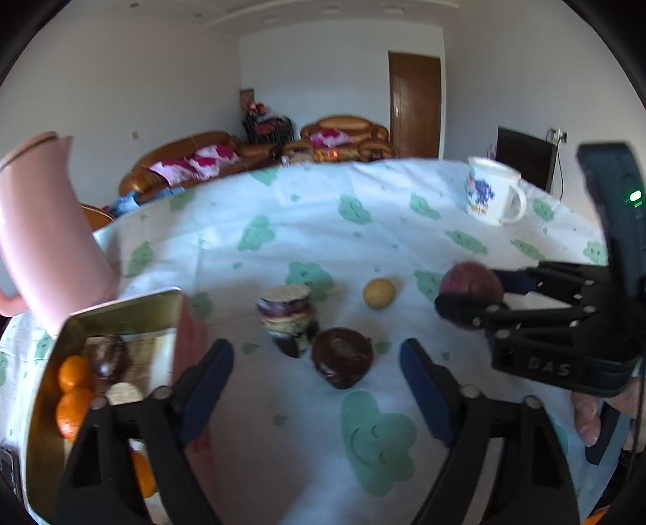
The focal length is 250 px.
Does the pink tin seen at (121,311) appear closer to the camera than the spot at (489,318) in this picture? no
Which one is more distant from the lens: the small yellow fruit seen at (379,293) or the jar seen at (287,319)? the small yellow fruit
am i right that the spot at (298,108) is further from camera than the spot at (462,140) yes
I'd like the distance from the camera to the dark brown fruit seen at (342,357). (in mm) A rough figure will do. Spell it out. one hundred forty-four millimetres
